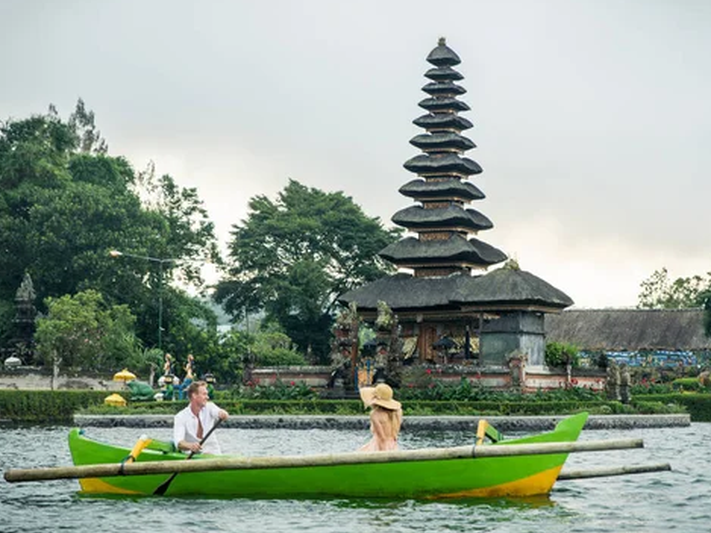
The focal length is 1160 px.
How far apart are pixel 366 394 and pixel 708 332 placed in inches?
2033

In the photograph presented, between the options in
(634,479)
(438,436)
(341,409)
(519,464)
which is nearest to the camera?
(519,464)

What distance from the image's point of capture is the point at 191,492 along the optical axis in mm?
20511

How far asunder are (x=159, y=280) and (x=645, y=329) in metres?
32.9

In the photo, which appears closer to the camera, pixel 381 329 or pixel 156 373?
pixel 381 329

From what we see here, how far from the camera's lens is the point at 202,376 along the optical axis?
72544mm

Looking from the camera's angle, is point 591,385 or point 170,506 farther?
point 591,385

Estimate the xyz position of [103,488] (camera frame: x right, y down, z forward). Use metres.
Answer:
(-4.56, 4.03, 21.14)

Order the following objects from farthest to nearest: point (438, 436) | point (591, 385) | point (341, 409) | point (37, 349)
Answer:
point (37, 349) > point (591, 385) > point (341, 409) > point (438, 436)

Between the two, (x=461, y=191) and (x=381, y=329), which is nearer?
(x=381, y=329)

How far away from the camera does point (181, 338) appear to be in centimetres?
7826

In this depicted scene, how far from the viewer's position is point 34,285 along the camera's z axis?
7752 cm

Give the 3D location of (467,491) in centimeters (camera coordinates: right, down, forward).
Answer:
(190, 380, 1962)

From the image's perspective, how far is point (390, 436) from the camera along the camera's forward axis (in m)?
20.1

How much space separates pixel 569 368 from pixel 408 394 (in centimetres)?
893

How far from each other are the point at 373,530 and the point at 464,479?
2538 mm

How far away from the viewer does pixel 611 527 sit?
59.0 ft

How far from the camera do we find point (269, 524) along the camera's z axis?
18.1 meters

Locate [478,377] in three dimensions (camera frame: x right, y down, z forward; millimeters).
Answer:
(5523, 5012, 52235)

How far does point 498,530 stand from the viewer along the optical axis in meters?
17.4

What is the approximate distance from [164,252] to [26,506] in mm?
59733

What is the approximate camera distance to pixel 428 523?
18.0 m

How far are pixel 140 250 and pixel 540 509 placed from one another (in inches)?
2358
